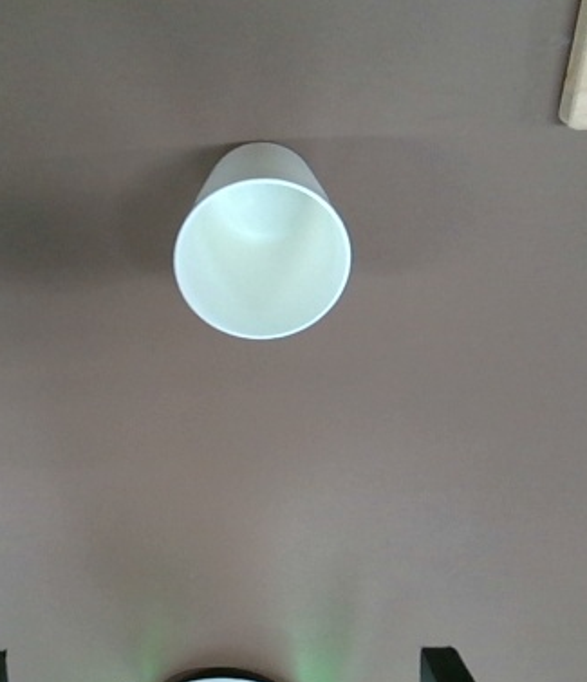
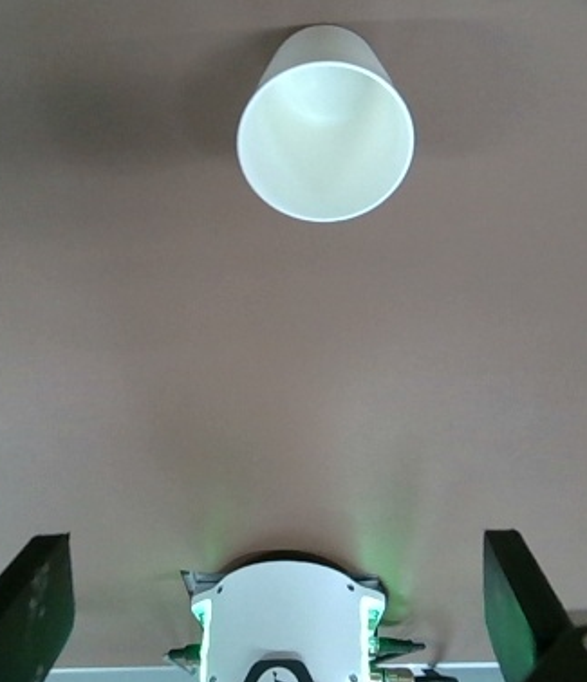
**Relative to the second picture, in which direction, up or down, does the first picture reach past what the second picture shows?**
up

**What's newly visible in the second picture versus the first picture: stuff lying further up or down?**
down

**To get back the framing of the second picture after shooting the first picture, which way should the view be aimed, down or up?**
down

